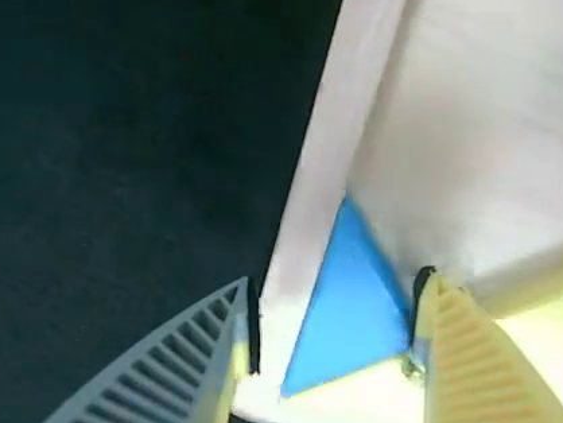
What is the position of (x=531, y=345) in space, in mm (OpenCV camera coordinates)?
(50, 27, 124)

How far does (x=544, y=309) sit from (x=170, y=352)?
7.2 cm

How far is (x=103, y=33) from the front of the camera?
116mm

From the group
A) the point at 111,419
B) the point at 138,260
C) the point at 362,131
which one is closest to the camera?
the point at 111,419

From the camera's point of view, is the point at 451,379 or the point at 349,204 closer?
the point at 451,379

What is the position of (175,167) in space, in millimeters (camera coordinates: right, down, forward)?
(-21, -9, 124)

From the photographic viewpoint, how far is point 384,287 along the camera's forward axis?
0.408 ft

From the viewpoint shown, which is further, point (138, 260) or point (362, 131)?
point (138, 260)

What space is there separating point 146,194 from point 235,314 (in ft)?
0.111

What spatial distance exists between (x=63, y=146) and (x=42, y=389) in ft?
0.215

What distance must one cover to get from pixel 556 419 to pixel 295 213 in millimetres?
57

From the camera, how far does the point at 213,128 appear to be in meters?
0.120

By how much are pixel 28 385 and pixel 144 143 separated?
7.4 cm

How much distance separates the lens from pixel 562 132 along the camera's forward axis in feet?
0.364

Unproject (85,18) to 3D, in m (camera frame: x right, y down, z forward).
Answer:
(-0.037, -0.036, 0.115)

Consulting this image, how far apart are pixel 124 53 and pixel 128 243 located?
4.1 centimetres

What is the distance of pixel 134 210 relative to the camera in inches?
5.11

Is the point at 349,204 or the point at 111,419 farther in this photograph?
the point at 349,204

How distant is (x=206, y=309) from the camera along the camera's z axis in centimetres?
11.1

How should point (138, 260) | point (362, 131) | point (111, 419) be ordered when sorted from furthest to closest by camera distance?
point (138, 260) > point (362, 131) > point (111, 419)

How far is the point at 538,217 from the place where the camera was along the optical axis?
11.8cm

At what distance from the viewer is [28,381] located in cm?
15.4

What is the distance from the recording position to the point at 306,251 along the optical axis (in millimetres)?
124
